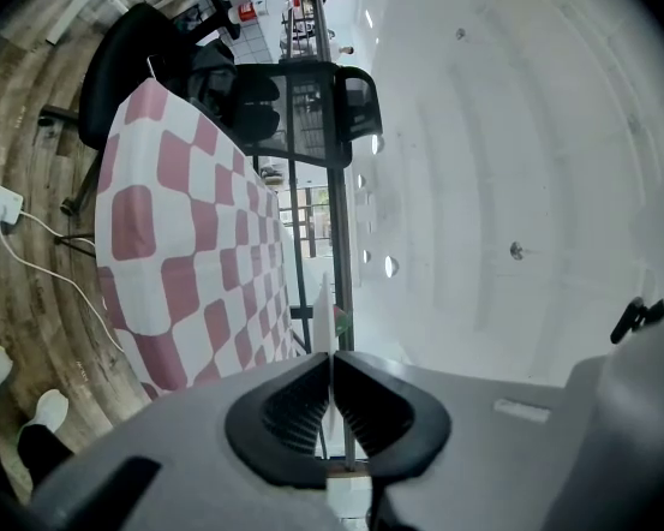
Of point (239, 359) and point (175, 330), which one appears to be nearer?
point (175, 330)

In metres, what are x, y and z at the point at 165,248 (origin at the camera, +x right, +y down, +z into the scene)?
(-0.226, -0.024, 0.191)

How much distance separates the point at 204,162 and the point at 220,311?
0.954ft

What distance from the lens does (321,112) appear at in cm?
62.3

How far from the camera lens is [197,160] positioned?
249mm

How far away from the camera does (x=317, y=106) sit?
61.4 centimetres

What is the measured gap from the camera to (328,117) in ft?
2.076

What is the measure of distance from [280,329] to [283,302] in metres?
0.128

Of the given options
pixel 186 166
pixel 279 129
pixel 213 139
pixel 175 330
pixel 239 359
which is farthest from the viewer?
pixel 279 129

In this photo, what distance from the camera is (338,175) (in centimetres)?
82.0

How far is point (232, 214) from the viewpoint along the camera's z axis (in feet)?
1.247

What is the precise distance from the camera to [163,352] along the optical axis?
0.565 ft

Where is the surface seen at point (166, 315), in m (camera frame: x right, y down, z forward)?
(-0.221, 0.067, 0.185)

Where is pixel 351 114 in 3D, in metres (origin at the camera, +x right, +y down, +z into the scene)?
(0.088, -0.641, 0.643)

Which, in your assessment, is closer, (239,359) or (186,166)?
(186,166)

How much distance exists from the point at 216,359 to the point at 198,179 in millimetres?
334

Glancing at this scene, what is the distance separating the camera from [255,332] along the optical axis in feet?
1.520

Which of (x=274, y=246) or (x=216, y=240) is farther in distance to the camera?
(x=274, y=246)

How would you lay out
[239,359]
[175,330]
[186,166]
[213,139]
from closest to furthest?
[175,330] → [186,166] → [213,139] → [239,359]

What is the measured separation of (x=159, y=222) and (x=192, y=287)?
0.114 metres

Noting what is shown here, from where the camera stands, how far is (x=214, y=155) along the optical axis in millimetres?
297

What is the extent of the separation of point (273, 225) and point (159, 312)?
0.556 m

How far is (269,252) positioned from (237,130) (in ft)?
1.643
